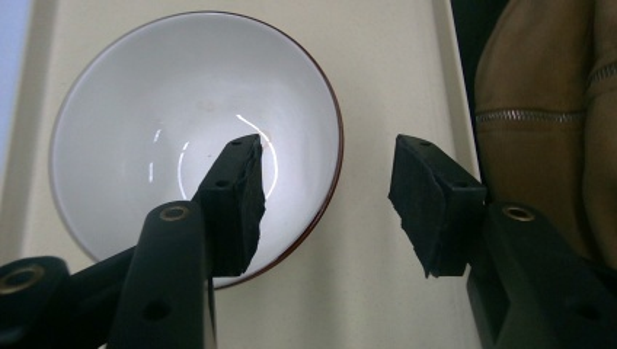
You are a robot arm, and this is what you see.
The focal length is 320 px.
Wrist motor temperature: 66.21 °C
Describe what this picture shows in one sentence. A black two-fingered gripper reaches over a shiny white bowl with a dark brown rim on a cream tray, with some brown material with a stitched or zipped seam at the right.
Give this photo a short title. Gripper over a white bowl
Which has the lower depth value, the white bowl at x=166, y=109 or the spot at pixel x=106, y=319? spot at pixel x=106, y=319
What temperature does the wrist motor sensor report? 66.21 °C
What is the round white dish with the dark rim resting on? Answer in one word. Tray
